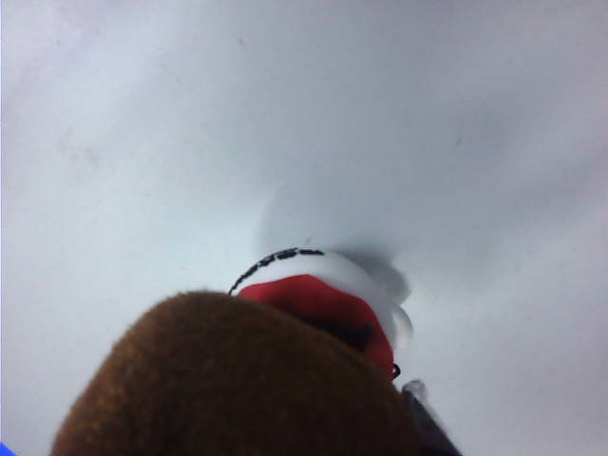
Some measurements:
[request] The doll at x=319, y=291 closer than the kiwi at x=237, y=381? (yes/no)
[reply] No.
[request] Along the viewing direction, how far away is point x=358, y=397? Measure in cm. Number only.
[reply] 8
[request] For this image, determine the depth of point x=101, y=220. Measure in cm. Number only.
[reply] 17
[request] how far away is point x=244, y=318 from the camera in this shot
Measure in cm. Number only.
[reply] 8
